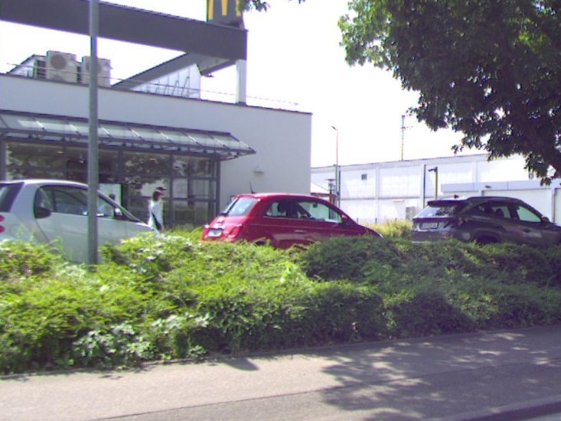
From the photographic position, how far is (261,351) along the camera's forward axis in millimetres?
8459

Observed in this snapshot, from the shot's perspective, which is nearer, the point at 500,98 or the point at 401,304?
the point at 401,304

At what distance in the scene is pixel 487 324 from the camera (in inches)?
405

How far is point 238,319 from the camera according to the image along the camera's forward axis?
28.0 ft

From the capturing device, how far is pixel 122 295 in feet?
28.1

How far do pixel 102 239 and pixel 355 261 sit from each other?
12.3 ft

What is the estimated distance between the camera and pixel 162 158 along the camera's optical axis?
27372 millimetres

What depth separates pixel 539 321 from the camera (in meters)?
10.8

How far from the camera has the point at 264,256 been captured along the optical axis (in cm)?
1081

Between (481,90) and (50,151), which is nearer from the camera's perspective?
(481,90)

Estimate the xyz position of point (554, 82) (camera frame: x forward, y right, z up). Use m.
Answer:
(11.18, 4.18, 1.91)

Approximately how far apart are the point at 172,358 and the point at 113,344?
60 centimetres

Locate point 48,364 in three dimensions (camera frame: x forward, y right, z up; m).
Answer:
(7.60, -2.13, -1.41)

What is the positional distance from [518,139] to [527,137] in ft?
0.53

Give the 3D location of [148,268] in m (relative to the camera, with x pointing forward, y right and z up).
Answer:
(9.56, -1.55, -0.67)

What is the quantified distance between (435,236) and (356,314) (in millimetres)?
6983

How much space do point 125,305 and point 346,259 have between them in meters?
4.04

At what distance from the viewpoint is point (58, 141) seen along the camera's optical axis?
966 inches

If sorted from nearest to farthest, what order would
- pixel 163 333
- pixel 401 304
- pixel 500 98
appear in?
pixel 163 333 < pixel 401 304 < pixel 500 98

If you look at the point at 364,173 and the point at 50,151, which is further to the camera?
the point at 364,173

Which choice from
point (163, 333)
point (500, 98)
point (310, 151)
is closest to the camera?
point (163, 333)

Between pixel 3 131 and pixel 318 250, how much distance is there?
45.6ft

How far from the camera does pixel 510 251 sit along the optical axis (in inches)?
547
